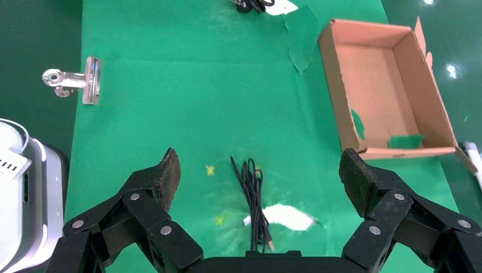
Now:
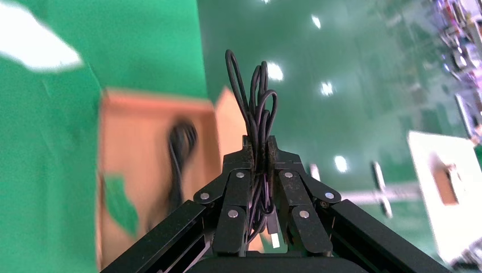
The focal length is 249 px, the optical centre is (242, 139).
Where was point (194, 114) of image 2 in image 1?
[389, 40]
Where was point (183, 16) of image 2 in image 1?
out of view
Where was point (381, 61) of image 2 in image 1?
out of view
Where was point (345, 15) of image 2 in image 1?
out of view
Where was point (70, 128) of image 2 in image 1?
[302, 51]
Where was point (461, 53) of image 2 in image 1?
out of view
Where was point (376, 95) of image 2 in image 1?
out of view
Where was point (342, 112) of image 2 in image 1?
out of view
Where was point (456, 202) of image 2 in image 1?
out of view
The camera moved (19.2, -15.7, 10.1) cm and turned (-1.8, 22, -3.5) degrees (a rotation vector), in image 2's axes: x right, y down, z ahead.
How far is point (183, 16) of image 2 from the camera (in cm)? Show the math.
Same point in image 1: out of view, so can't triangulate
Depth by eye ≈ 53.8 cm
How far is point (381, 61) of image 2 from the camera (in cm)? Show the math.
Same point in image 1: out of view, so can't triangulate
Depth by eye ≈ 117.7 cm
